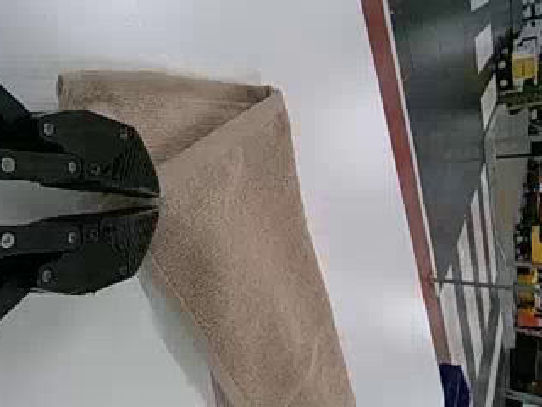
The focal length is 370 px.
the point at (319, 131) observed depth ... 15.3 in.
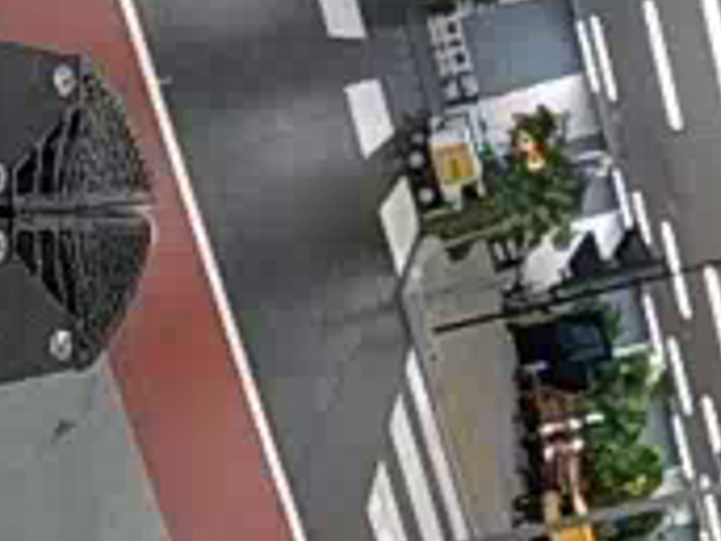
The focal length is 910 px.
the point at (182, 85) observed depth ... 137.7 in.
